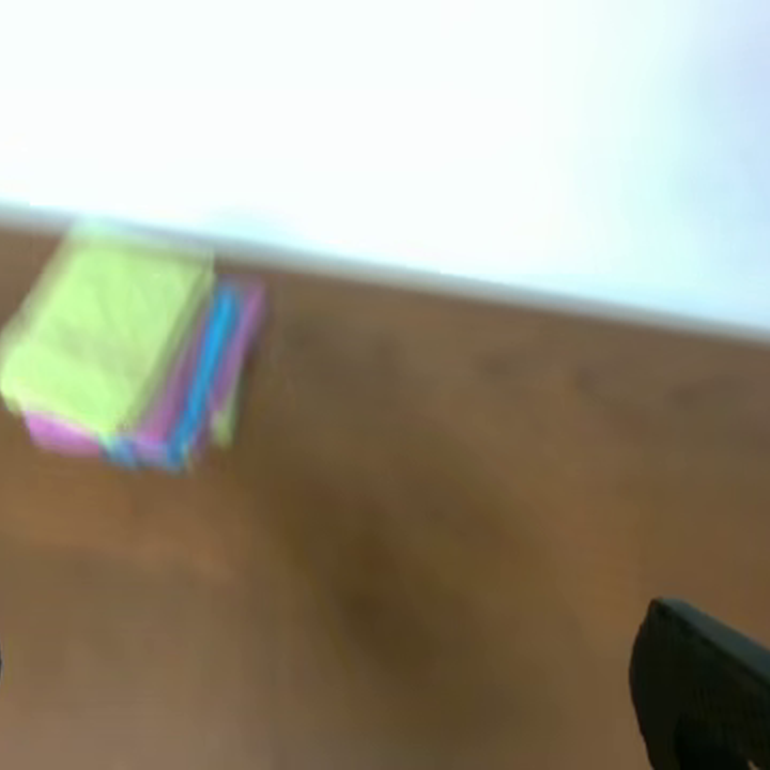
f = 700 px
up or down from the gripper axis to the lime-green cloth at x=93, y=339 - down
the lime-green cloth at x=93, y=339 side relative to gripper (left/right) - left
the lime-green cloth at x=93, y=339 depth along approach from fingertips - 40 centimetres
